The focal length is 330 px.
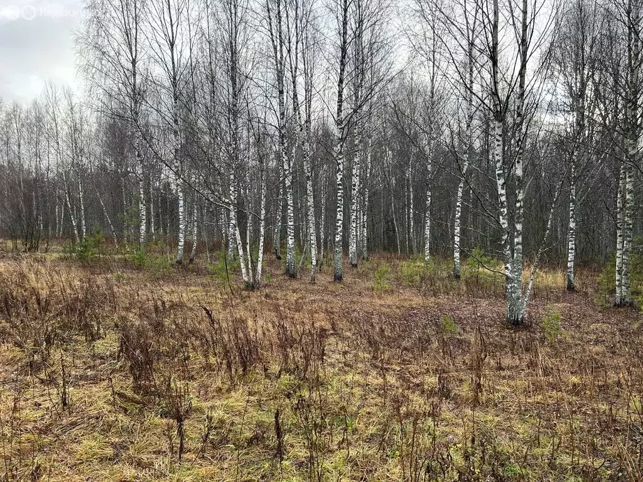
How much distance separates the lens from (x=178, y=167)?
42.5ft

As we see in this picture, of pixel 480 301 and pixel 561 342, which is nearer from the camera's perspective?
pixel 561 342

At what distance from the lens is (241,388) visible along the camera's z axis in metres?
3.67

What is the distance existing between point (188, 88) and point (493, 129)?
9.16 metres

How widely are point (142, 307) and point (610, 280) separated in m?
11.9

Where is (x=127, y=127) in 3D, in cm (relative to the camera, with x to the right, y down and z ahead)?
(-1043, -612, 1777)

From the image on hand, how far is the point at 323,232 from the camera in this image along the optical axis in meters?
17.3

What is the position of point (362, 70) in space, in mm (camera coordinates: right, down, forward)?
(1398, -5795, 11250)

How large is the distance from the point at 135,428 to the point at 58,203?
1285 inches

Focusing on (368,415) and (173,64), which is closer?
(368,415)

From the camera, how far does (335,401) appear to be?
3412 millimetres

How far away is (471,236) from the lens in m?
26.8

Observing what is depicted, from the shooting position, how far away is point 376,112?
1773 cm

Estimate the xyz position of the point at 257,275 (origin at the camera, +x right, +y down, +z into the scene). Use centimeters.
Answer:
(-189, 102, 982)

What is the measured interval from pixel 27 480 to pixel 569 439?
4.10 metres

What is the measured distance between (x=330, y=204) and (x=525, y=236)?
1441 centimetres

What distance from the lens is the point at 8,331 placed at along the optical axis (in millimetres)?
4559

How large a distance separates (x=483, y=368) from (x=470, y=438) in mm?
1738

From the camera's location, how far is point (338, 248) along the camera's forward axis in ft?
37.8

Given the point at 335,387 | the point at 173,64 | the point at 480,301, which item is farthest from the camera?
the point at 173,64

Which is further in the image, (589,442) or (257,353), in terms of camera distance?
(257,353)

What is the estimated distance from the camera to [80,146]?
19844 mm

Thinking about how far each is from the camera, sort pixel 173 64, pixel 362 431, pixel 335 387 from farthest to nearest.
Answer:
pixel 173 64 > pixel 335 387 > pixel 362 431
